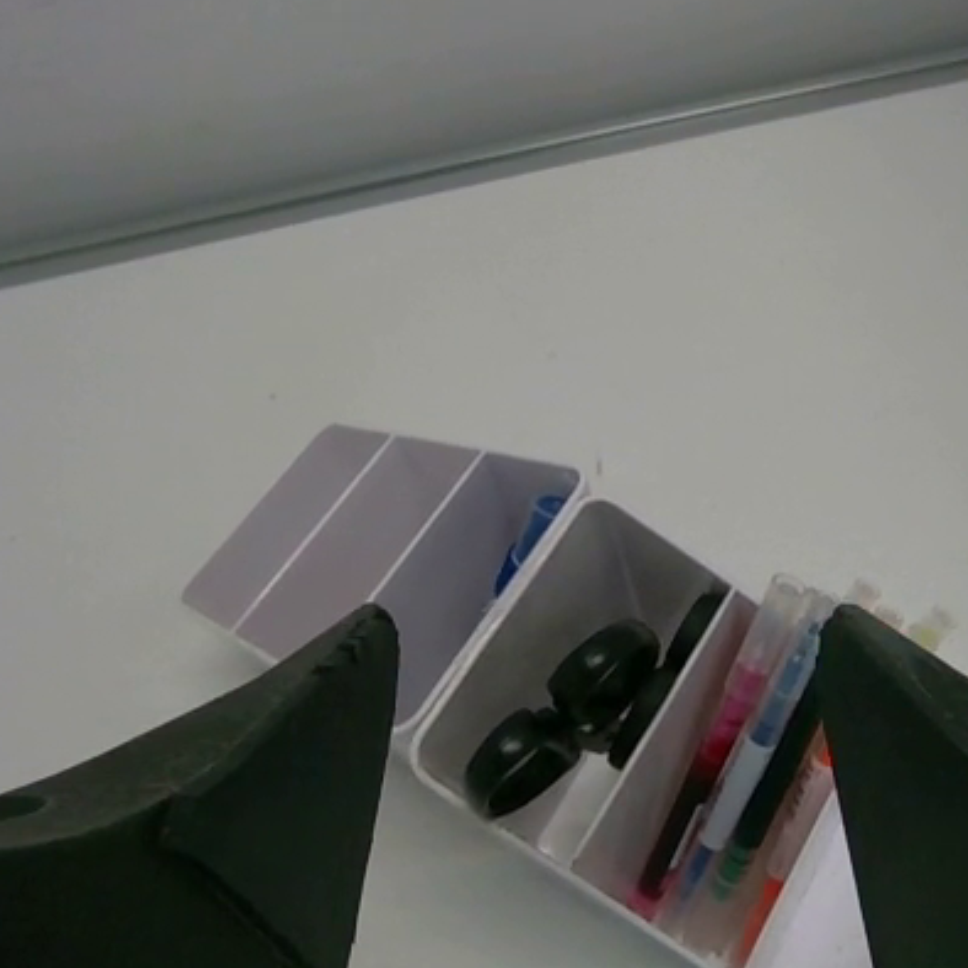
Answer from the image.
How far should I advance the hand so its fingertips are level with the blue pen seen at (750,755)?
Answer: about 1.8 inches
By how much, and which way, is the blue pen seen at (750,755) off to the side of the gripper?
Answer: right 1.6 inches
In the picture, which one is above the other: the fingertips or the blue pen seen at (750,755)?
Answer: the fingertips
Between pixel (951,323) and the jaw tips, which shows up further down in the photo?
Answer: the jaw tips
